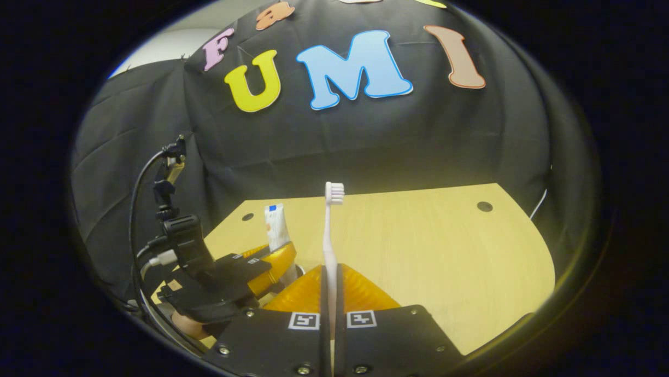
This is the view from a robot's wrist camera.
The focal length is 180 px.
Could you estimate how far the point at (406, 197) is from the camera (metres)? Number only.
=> 0.553
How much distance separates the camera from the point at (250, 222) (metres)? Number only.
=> 0.556
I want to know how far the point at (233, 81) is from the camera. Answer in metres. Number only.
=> 0.627
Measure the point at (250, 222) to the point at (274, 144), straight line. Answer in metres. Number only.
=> 0.404
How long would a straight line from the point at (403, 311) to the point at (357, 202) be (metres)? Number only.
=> 0.522
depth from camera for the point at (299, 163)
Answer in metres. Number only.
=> 0.741
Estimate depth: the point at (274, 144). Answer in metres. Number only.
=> 0.735
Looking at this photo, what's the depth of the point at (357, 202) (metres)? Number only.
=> 0.581
